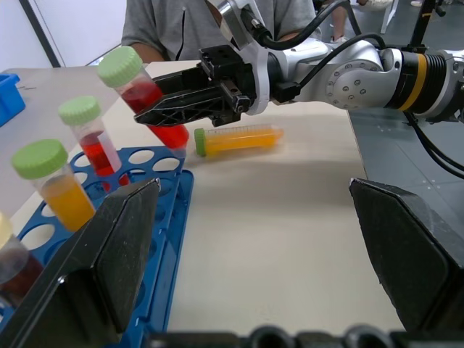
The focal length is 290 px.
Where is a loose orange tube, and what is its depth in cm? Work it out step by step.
Position in the image: (236, 140)
Edges: (196, 143), (278, 140)
Span in the image = √((278 - 196)² + (143 - 140)²) = 82 px
Real span ≈ 10.5 cm
Distance from the camera = focal length × real span / span in the image = 290 × 10.5 / 82 = 37.1 cm
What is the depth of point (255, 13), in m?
0.23
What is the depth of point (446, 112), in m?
0.28
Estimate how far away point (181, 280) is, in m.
0.24
